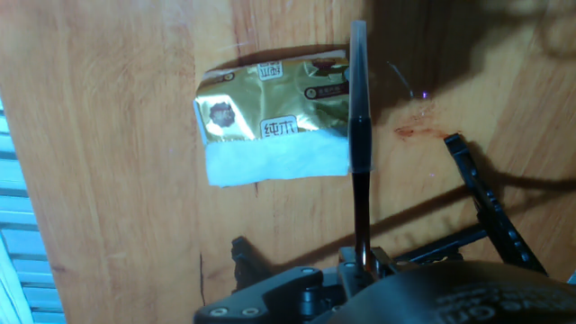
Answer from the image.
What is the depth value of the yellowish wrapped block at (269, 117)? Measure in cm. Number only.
30.3
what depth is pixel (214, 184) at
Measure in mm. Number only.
339
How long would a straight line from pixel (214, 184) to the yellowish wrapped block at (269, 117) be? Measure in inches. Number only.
3.1
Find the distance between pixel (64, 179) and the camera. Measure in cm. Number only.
39.7
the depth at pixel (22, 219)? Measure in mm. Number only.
425
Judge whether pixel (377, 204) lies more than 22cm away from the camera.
yes
